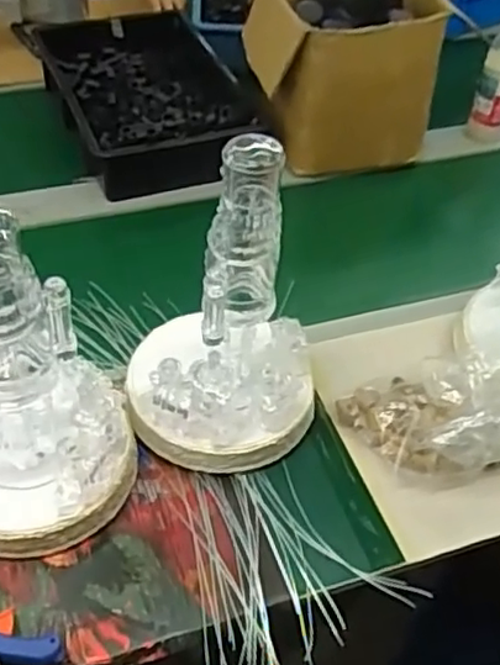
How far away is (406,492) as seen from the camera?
0.826m

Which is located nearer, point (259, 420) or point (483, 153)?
point (259, 420)

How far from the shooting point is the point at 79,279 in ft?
3.854

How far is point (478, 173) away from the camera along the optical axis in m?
1.347

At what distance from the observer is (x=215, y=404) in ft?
2.470

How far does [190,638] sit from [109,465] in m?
0.182

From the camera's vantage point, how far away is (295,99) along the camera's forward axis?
1123 millimetres

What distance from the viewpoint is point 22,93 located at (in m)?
1.355

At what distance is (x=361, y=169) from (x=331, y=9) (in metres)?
0.238

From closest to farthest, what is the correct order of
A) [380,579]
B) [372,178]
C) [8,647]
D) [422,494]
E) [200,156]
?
[8,647] → [380,579] → [422,494] → [200,156] → [372,178]

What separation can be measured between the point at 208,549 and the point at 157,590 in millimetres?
66

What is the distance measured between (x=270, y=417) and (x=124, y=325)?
267 mm

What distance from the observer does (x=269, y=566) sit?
2.447 ft

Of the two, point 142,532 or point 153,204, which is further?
point 153,204

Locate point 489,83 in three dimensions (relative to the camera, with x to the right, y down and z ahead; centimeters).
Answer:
(38.7, -40.1, 124.6)

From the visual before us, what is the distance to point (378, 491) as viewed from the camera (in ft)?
2.722

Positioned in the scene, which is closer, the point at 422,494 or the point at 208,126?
the point at 422,494

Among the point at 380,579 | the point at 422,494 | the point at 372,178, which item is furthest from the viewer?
the point at 372,178

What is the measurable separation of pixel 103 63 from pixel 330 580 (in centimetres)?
99.5

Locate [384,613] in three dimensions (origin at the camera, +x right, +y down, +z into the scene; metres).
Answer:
(0.227, 0.476, 1.258)

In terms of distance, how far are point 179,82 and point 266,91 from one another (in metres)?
0.249

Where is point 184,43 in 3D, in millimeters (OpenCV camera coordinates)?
(-113, -499, 1346)

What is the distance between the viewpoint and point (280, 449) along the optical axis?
816 millimetres
